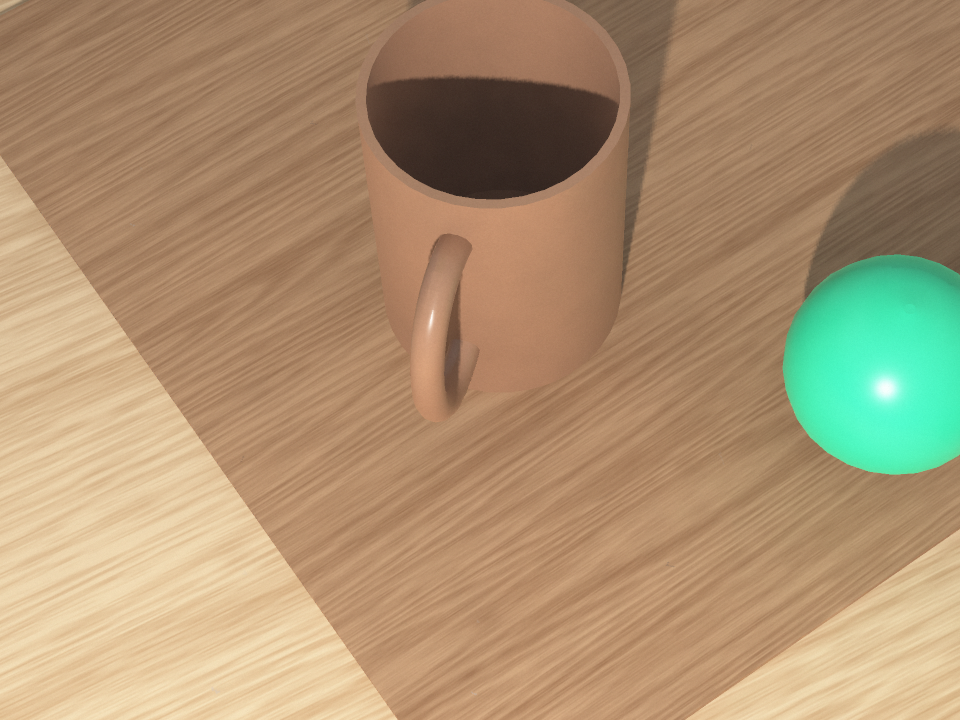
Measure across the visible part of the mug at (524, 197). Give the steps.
Actual size ≈ 7.6 cm
Opposite edges: (372, 219), (626, 183)
Size in the image = √((626 - 372)² + (219 - 183)²) = 257 px
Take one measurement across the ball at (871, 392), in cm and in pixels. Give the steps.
Actual size ≈ 6.3 cm
Opposite edges: (871, 258), (871, 471)
Size in the image = 471 - 258 = 213 px
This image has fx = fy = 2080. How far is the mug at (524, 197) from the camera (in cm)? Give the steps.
Depth = focal length · actual size / size in the image = 2080 · 7.6 / 257 = 61.5 cm
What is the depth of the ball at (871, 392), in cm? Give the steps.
Depth = focal length · actual size / size in the image = 2080 · 6.3 / 213 = 61.5 cm
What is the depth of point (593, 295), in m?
0.640
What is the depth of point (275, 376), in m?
0.674
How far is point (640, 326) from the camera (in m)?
0.679
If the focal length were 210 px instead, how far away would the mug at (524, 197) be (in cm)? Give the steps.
Depth = focal length · actual size / size in the image = 210 · 7.6 / 257 = 6.2 cm
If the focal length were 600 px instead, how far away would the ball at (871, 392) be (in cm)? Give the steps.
Depth = focal length · actual size / size in the image = 600 · 6.3 / 213 = 17.7 cm
